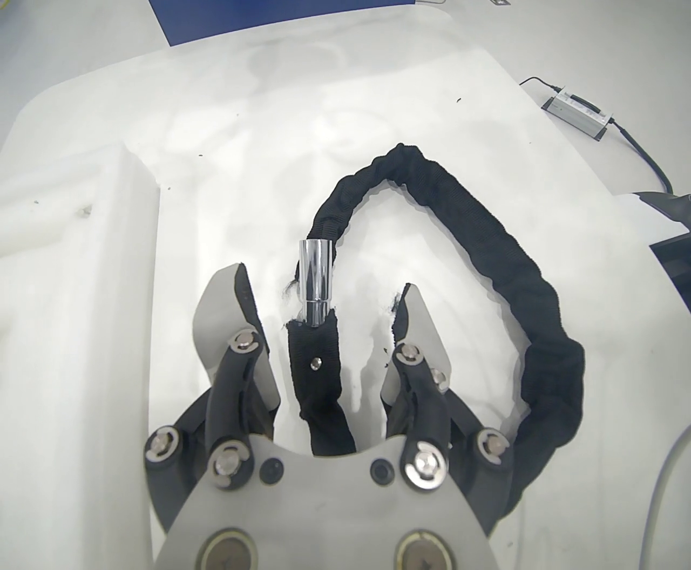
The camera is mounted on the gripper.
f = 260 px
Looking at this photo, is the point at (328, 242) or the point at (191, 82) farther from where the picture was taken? the point at (191, 82)
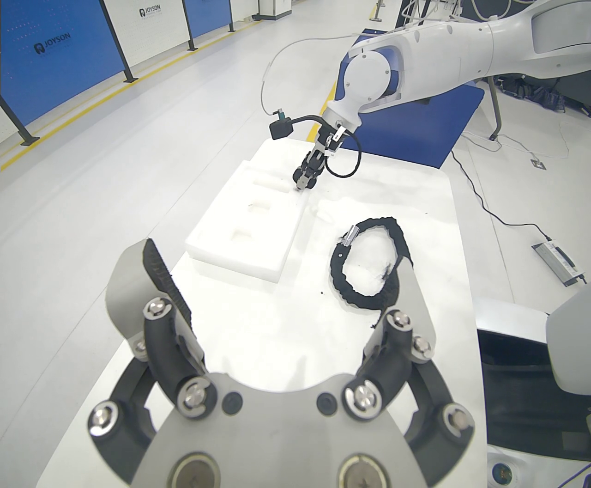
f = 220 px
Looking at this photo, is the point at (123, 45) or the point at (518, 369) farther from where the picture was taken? the point at (123, 45)
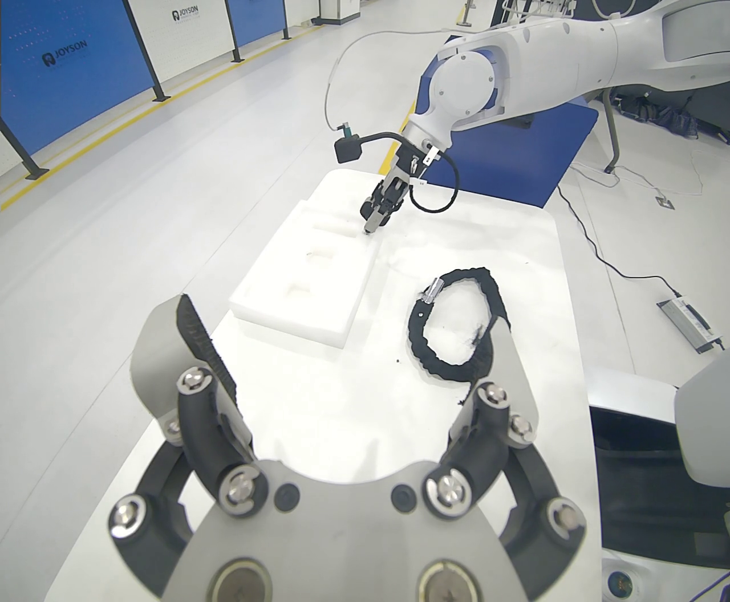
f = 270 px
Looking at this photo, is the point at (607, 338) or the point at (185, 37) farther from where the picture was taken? the point at (185, 37)
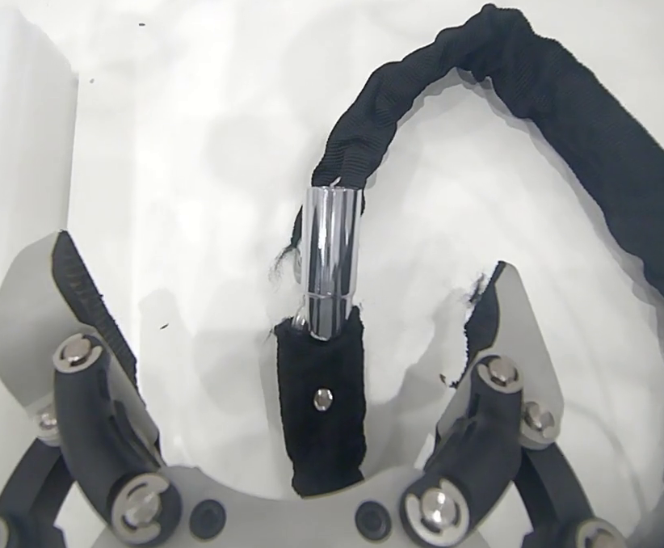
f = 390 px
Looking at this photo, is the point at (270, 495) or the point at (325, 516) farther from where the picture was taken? the point at (270, 495)
